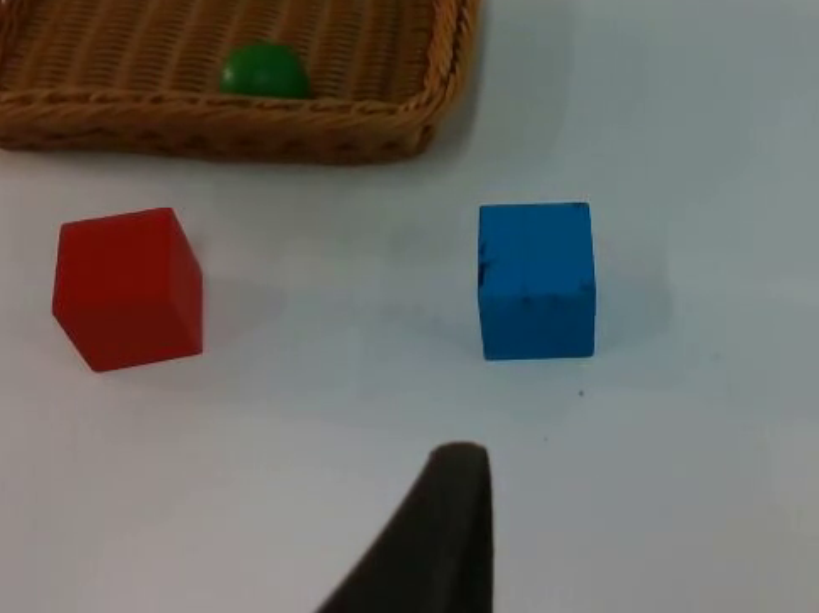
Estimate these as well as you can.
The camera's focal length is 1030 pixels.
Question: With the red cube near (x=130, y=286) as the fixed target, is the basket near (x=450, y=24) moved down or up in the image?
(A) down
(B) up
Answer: (A)

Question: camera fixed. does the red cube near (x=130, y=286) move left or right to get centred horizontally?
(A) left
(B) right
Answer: (B)

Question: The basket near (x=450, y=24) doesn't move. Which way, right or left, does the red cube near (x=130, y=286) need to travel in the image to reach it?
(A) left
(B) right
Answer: (B)

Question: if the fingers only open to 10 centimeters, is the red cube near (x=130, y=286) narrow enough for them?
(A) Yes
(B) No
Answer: (A)

